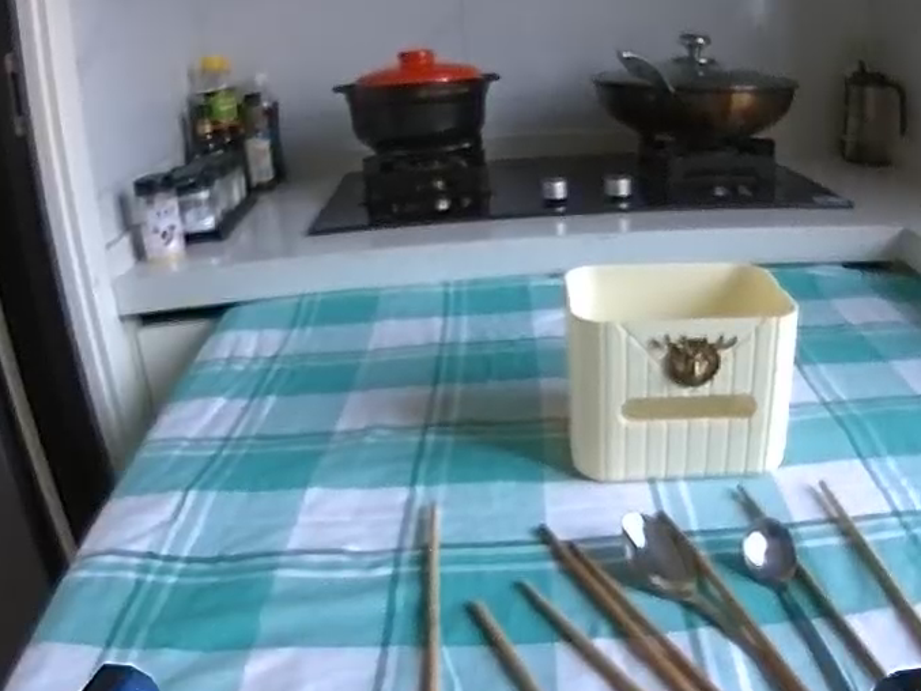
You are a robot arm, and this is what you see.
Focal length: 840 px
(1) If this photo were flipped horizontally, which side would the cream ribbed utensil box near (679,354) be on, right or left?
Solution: Left.
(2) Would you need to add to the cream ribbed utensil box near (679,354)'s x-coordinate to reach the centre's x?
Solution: No.
